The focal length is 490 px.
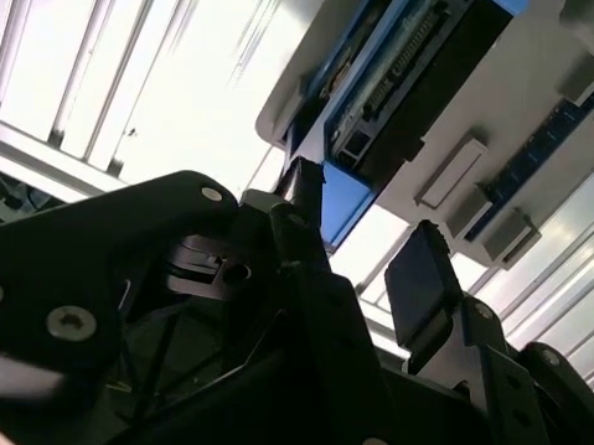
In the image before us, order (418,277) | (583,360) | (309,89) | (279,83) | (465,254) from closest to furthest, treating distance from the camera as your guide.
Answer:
(418,277)
(309,89)
(279,83)
(465,254)
(583,360)

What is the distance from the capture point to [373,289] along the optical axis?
387 millimetres

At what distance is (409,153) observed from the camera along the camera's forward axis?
0.540ft

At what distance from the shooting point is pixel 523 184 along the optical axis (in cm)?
30.0

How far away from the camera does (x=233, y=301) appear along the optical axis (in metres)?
0.110

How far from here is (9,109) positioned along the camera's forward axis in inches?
12.80

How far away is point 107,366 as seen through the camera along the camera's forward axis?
0.067m

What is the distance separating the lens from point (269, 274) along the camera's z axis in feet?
0.352

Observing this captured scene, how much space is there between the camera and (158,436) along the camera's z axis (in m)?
0.064

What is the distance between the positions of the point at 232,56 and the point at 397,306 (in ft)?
0.702

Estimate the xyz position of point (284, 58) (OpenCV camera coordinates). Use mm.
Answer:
(-7, -99, 303)

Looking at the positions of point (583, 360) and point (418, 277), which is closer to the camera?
point (418, 277)

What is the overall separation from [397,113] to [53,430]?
0.427 feet

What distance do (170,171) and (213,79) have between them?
7.5cm

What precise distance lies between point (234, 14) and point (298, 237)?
22.2 centimetres

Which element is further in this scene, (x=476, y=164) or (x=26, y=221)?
(x=476, y=164)

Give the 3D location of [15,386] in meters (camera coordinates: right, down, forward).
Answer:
(-0.035, 0.021, 0.062)
